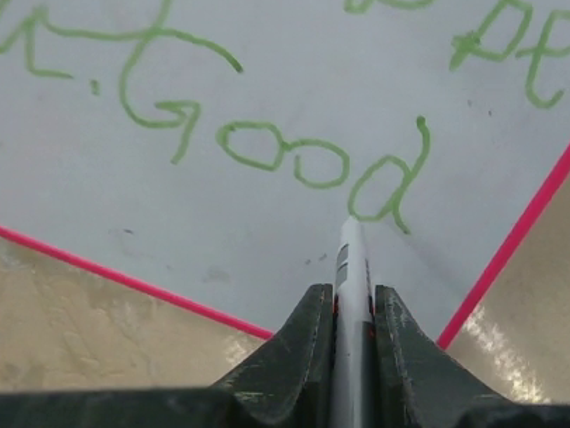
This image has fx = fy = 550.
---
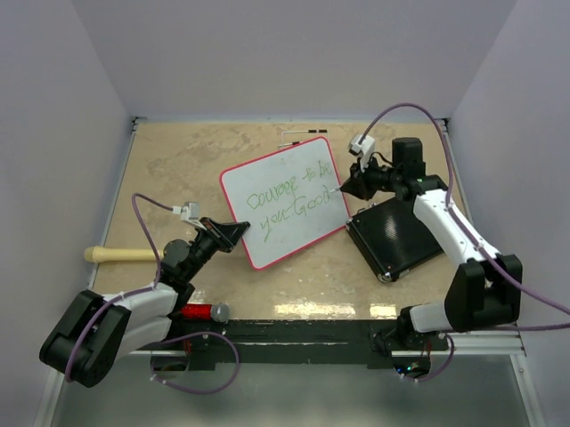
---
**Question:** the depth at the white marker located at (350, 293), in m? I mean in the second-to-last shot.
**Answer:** about 0.139 m

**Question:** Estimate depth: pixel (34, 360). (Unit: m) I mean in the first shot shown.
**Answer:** about 0.333 m

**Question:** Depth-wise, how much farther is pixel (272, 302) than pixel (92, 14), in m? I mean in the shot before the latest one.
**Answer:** about 0.050 m

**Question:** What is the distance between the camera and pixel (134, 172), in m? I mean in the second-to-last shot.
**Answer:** about 0.255 m

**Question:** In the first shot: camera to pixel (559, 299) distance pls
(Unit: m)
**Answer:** about 0.274 m

